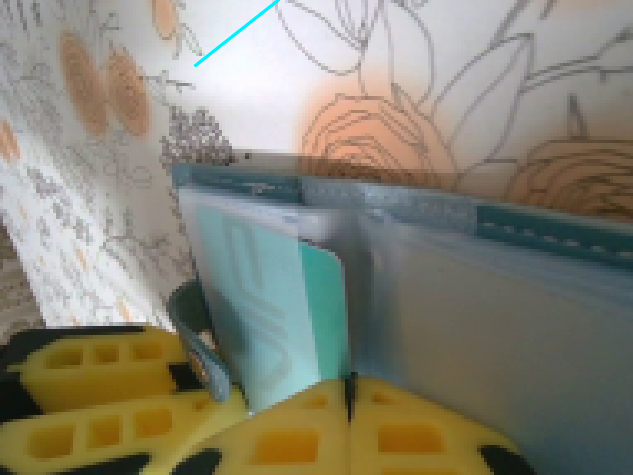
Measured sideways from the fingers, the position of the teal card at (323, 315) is 0.6cm left.
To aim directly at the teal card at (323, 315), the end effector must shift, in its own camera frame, up.
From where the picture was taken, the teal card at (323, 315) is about 8.8cm away.
